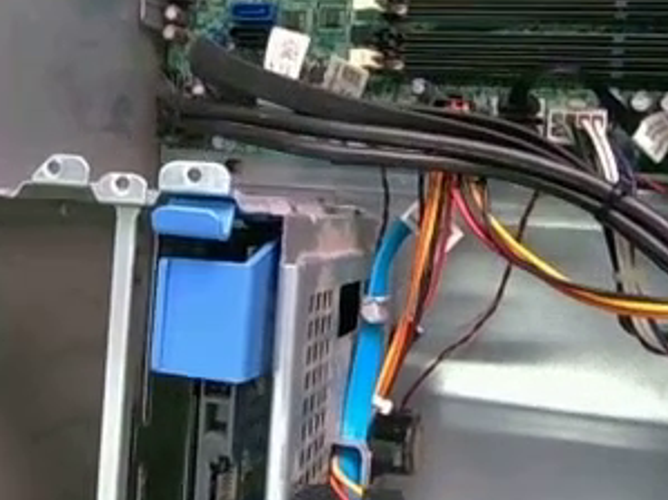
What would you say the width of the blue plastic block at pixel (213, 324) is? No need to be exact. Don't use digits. three centimetres
